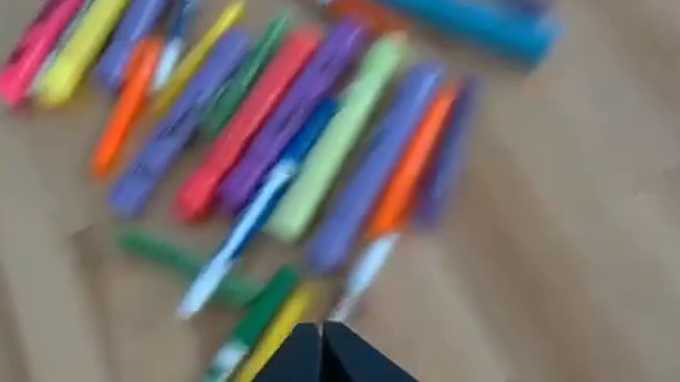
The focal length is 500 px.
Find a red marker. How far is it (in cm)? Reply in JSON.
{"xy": [197, 194], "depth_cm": 25.6}
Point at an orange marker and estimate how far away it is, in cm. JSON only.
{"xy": [149, 47], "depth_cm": 28.5}
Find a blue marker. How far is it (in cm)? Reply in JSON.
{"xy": [252, 221], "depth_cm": 24.6}
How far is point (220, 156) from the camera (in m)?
0.260
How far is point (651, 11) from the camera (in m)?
0.259
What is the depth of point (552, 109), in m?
0.255
